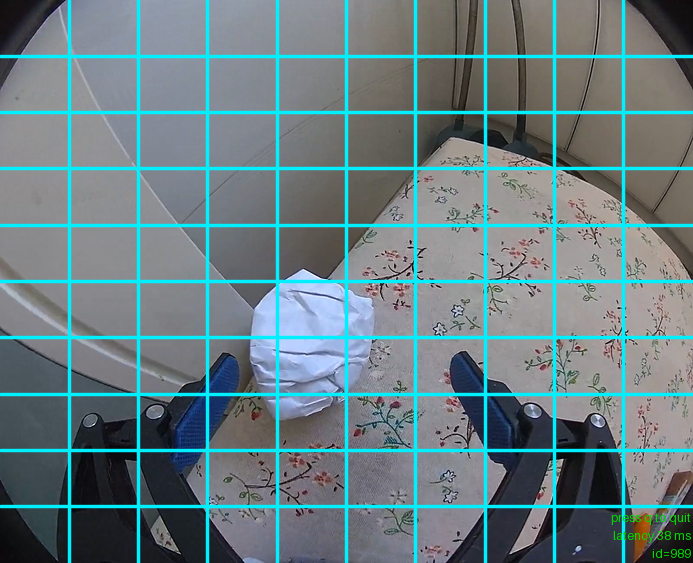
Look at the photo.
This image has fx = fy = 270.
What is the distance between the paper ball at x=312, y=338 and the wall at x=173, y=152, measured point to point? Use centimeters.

That's roughly 19.3cm.

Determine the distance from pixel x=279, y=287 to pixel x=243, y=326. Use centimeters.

That's roughly 5.1cm.

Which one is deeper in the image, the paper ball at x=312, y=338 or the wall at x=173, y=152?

Looks like the wall.

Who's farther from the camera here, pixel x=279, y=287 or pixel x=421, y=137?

Pixel x=421, y=137, I'd say.

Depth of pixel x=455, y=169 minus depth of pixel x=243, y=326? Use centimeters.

Roughly 8.6cm farther from the camera.

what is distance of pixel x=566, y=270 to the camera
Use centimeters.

About 16.8cm from the camera.

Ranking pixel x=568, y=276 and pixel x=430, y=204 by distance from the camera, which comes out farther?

Farther: pixel x=430, y=204

